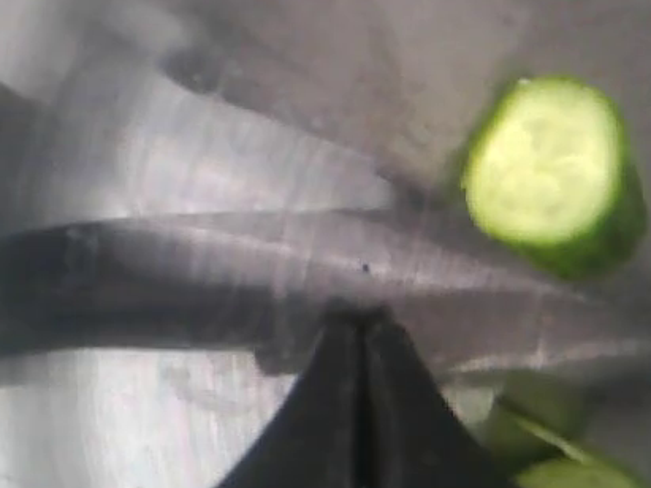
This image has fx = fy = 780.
Question: Depth check: is the point at (315,320) in front of the point at (300,487) from the camera's point of view? Return a boolean.
Answer: false

Question: camera to the point at (336,453) distance pls
Round it.
Answer: 0.08 metres

Question: Taking 0.07 metres as the threshold, is the point at (373,317) beyond it from the camera? Return a boolean.
Answer: true

Question: I'd like the distance from the camera to the point at (322,468). Round it.
Answer: 0.08 metres

Question: Find the real distance, not the image one, between the point at (336,453) and the point at (373,317). Round it.
Answer: 0.04 metres

Question: Estimate depth: the point at (422,392). Round it.
Answer: 0.09 metres

Question: Tell me how far into the scene the point at (350,396) sits, measured from the camera. Round it.
Answer: 0.09 metres

